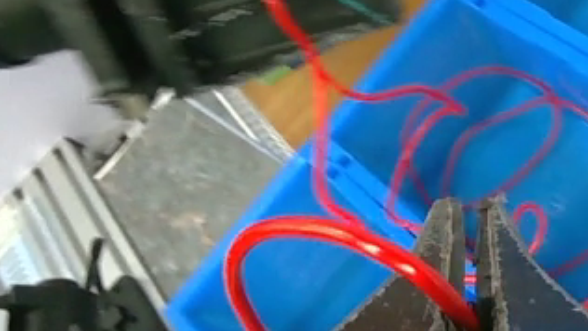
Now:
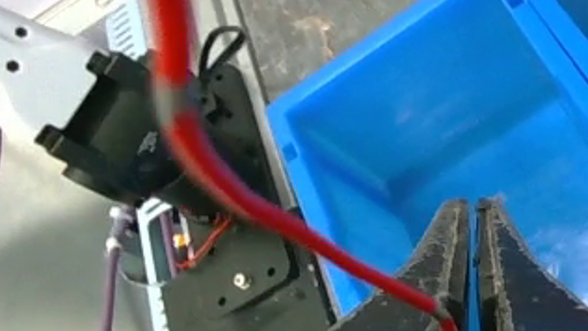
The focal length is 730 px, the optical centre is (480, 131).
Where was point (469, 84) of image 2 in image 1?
hidden
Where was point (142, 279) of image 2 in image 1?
out of view
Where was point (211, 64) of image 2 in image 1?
[107, 280]
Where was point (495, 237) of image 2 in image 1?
on the gripper
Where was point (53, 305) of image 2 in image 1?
out of view
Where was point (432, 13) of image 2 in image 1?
[276, 199]
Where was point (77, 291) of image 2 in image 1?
out of view
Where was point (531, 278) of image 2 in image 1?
on the gripper
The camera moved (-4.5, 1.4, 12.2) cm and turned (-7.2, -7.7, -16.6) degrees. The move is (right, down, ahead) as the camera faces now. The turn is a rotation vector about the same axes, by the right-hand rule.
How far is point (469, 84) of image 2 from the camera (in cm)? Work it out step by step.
Match in image 1: hidden, so can't triangulate
Depth by eye ≈ 42.9 cm
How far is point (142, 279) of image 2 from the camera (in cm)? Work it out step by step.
Match in image 1: out of view, so can't triangulate
Depth by eye ≈ 52.6 cm
